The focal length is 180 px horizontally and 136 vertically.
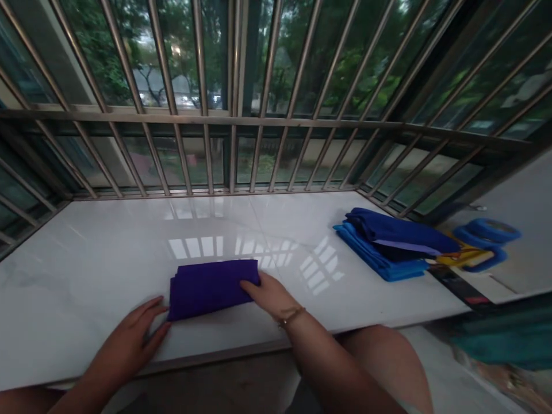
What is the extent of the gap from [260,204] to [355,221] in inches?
18.71

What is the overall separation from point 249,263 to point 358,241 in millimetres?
378

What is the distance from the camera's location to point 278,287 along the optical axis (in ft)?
1.299

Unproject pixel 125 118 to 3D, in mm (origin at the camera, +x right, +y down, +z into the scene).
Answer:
(-463, -362, 461)

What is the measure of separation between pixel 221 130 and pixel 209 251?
112.0 cm

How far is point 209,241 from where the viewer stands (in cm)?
120.8

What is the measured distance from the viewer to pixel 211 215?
3.297 ft

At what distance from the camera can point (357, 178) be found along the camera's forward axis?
1125 mm

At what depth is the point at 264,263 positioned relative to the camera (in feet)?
4.043

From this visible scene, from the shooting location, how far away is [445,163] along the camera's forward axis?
76.4 cm

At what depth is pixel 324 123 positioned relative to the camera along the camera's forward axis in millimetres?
699

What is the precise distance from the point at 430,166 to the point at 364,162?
0.315 meters

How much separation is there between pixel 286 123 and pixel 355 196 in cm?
66.2

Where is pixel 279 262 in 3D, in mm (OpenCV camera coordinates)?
(10, 504, 1281)

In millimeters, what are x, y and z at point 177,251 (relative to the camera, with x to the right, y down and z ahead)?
(-692, 418, 1166)

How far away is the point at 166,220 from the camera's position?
2.963ft

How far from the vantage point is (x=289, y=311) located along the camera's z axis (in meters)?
0.345
